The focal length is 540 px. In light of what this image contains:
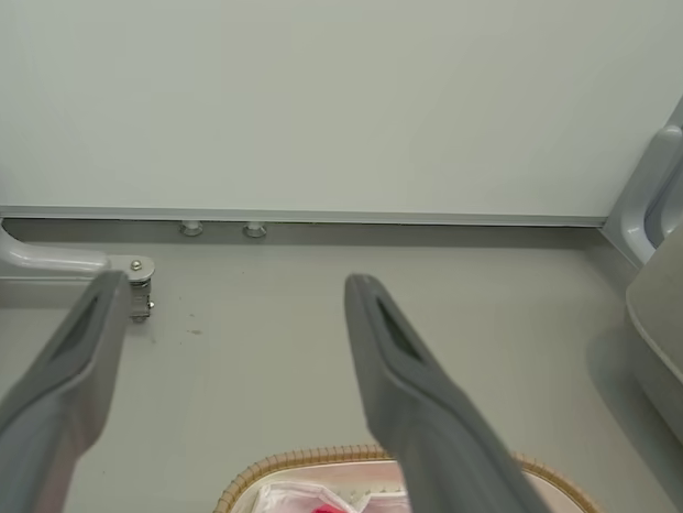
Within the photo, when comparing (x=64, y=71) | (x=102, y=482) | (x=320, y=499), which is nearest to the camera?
(x=320, y=499)

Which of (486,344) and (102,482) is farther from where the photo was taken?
(486,344)

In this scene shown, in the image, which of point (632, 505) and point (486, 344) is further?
point (486, 344)

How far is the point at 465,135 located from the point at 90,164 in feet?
1.667

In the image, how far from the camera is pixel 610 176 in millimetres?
886

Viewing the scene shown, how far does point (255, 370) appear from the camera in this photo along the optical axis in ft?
2.143

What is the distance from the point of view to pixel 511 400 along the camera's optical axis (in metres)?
0.705

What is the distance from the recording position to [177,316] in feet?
2.267

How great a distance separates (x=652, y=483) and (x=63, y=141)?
797 millimetres

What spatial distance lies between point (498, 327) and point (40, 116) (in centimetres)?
67.4

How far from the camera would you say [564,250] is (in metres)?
0.983

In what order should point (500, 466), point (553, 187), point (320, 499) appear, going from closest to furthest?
point (500, 466) < point (320, 499) < point (553, 187)

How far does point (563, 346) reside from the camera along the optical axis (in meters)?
0.800

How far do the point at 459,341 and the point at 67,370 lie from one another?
723 millimetres

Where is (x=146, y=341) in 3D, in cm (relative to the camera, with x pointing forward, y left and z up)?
(64.8, 24.3, -10.9)

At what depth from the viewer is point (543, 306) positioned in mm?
860

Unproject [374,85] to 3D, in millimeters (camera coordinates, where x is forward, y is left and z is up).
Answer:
(696, -40, 215)

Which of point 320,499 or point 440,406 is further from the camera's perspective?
point 320,499

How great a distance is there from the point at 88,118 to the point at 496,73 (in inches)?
20.35

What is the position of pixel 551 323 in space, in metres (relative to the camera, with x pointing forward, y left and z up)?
(0.832, -0.291, -0.094)

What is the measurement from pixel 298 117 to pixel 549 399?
1.536 ft

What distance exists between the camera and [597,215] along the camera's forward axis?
0.932 meters

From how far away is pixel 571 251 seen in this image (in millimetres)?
986
